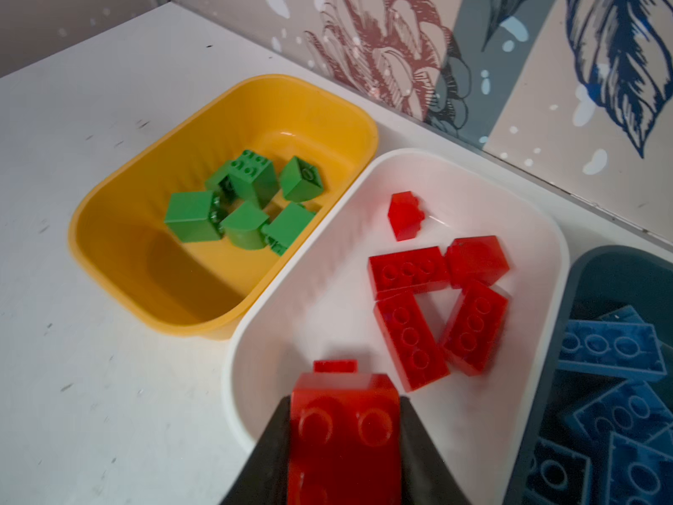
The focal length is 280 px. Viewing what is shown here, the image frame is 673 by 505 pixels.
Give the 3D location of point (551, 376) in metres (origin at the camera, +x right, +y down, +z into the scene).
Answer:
(0.126, 0.068, 0.162)

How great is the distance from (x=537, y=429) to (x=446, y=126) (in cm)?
34.2

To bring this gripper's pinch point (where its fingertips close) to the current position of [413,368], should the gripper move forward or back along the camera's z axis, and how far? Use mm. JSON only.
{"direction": "forward", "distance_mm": 110}

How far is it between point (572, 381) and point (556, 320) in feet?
0.260

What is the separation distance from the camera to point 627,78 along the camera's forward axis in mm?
248

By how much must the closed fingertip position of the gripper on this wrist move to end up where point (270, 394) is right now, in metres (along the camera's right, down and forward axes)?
(-0.050, 0.047, 0.113)

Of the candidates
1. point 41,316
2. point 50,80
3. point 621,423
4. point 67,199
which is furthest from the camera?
point 50,80

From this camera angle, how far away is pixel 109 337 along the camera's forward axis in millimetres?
241

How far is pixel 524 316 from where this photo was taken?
20.3cm

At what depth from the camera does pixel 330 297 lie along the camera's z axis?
0.251m

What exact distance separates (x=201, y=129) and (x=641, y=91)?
1.354 feet

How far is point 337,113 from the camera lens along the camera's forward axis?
29.0 centimetres

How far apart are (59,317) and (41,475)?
0.355ft

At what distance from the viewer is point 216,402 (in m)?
0.218

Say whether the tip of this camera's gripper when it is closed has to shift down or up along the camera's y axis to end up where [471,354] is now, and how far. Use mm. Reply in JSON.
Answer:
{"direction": "down", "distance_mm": 22}

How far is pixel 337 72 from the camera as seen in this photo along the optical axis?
433 mm

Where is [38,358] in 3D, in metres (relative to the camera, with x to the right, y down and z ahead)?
(-0.237, 0.079, 0.233)

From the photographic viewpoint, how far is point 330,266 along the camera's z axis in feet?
0.827

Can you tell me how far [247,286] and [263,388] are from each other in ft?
0.285

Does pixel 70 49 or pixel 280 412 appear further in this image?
pixel 70 49

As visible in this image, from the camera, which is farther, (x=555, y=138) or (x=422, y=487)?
(x=555, y=138)

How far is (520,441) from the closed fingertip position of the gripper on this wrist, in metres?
0.118

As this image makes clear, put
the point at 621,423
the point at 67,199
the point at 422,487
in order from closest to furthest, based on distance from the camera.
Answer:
the point at 422,487, the point at 621,423, the point at 67,199

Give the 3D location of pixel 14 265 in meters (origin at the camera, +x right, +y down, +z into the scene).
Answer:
(-0.298, 0.011, 0.271)

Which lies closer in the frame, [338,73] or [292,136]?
[292,136]

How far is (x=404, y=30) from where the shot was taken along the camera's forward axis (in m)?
0.339
